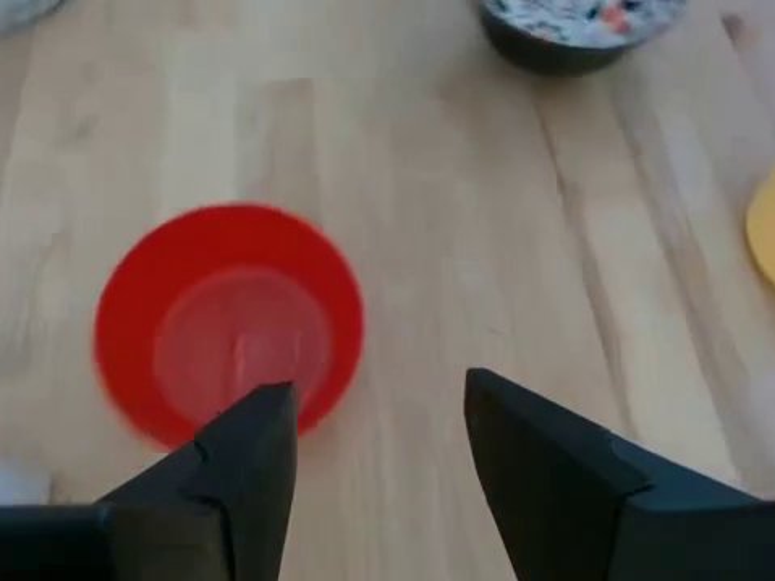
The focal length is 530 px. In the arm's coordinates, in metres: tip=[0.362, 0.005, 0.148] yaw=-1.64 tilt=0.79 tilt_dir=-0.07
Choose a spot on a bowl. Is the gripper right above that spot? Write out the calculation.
Bowl: at (230, 321)
Spot straight below the gripper: (351, 473)
Offset right in the image ≈ -0.060 m
Offset up in the image ≈ 0.075 m
Image right, in the arm's axes = (cos(yaw), sin(yaw)) = (cos(-1.64), sin(-1.64)) = (-0.069, -0.998)
Image up, in the arm's axes = (-sin(yaw), cos(yaw)) = (0.998, -0.069)
Move = offset right × image right + offset up × image up = -0.060 × (-0.069, -0.998) + 0.075 × (0.998, -0.069) = (0.079, 0.055) m
Goal = tip + move = (0.362, 0.005) + (0.079, 0.055) = (0.441, 0.060) m
Length of the move = √(0.079² + 0.055²) = 0.096 m
Lined up (within 0.02 m)? 0.096 ≥ 0.02, so no
